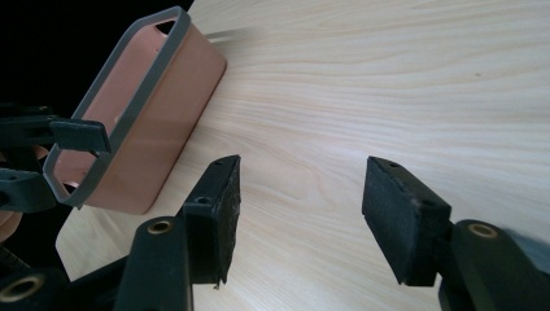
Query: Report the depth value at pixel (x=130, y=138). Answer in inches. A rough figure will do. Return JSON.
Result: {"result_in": 12}
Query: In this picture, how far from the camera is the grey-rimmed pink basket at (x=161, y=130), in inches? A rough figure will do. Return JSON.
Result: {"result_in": 13}
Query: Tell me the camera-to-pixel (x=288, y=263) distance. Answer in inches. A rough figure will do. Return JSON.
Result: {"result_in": 8}
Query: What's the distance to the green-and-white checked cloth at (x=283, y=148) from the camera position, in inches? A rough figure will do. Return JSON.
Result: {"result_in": null}
